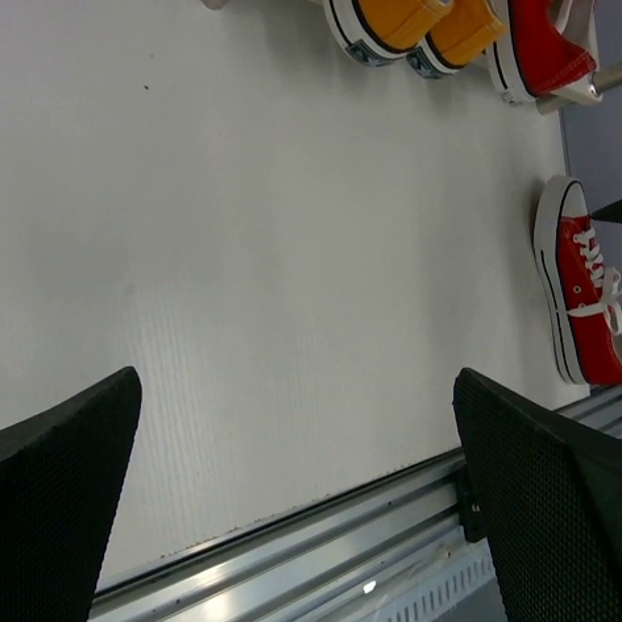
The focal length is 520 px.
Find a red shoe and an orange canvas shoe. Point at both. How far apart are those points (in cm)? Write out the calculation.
Red shoe: pixel (584, 290), depth ~ 58.0 cm
Orange canvas shoe: pixel (376, 32), depth ~ 32.4 cm
Difference in the image plane ~ 30.7 cm
Depth difference = 58.0 - 32.4 = 25.6 cm
Straight-line distance = sqrt(difference in the image plane**2 + depth difference**2) = sqrt(30.7**2 + 25.6**2) = 40.0 cm
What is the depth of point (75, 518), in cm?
10.6
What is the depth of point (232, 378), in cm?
35.2
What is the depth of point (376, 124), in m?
0.457
